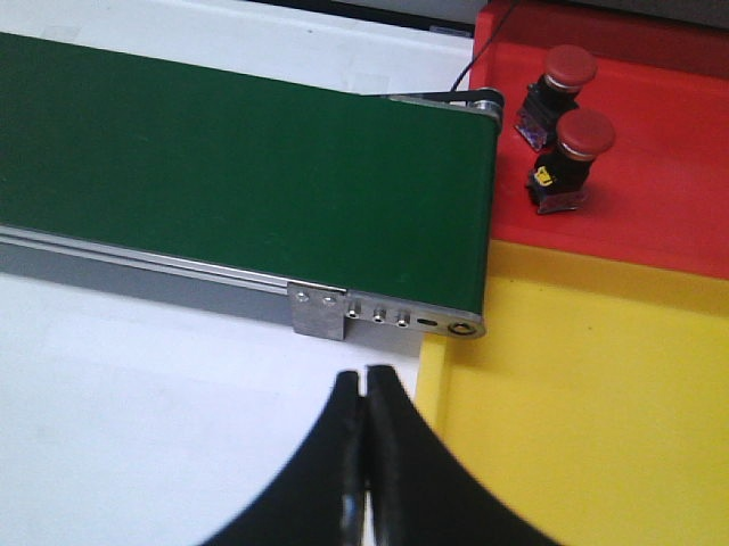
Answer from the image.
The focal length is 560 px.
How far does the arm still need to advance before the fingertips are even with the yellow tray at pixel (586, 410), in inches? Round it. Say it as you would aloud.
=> Eight inches
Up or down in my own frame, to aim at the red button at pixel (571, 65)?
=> Up
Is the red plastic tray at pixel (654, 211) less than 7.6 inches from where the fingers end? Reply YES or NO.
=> NO
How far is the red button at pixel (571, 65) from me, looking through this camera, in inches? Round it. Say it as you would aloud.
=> Sixteen inches
